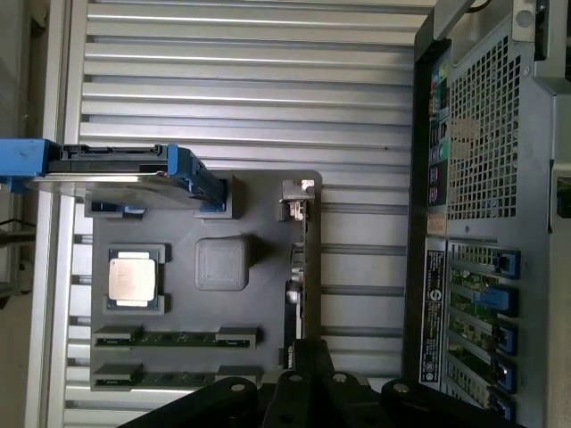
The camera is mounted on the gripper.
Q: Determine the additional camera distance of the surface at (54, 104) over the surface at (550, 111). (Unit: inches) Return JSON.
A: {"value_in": 6.6}
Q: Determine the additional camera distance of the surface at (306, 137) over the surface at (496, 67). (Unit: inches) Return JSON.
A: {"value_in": 4.8}
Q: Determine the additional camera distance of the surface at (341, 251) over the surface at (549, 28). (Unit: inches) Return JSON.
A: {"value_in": 5.8}
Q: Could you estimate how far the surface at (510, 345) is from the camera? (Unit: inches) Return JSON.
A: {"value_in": 7.6}
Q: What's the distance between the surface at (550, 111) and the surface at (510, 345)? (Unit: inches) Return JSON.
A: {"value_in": 5.0}
